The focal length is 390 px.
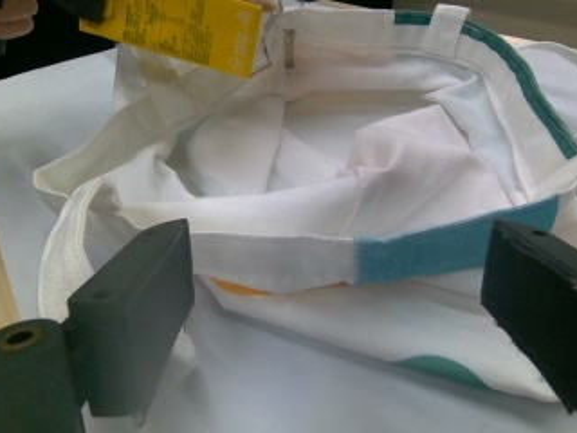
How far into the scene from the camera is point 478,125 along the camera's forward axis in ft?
0.858

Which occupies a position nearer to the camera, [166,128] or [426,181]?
[426,181]

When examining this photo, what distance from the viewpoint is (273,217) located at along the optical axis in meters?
0.163

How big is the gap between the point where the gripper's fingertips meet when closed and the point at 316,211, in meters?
0.051

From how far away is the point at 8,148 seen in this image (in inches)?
14.66

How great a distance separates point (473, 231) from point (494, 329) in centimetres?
4.6

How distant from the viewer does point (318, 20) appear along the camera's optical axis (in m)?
0.287

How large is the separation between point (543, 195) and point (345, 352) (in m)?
0.125

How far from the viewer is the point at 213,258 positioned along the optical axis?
0.570 ft

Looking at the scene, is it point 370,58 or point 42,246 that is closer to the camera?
point 42,246

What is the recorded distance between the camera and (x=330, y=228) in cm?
16.3

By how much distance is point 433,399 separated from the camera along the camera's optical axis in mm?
156

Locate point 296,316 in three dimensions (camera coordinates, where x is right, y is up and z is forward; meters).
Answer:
(0.004, -0.045, 0.178)

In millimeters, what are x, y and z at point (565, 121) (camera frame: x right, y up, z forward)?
(210, 72, 288)

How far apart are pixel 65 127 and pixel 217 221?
0.302 m

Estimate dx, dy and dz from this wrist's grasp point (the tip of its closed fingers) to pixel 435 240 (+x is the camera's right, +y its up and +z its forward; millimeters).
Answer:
(46, -3, 43)

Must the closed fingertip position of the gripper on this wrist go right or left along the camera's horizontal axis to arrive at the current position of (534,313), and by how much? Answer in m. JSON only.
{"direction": "right", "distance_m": 0.035}

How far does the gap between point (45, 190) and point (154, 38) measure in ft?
0.339

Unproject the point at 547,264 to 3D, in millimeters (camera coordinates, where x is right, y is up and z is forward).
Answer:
(49, -9, 72)

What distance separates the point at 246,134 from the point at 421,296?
0.586 feet

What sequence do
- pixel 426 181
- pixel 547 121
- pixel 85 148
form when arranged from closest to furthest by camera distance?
pixel 426 181, pixel 547 121, pixel 85 148

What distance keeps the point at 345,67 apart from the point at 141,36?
153 mm

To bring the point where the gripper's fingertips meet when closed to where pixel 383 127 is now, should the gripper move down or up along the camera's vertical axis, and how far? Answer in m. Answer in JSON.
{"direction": "up", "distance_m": 0.052}

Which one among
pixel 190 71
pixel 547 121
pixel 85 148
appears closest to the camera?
pixel 547 121

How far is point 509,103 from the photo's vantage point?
24.2cm

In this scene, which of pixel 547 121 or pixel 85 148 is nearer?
pixel 547 121

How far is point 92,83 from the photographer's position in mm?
466
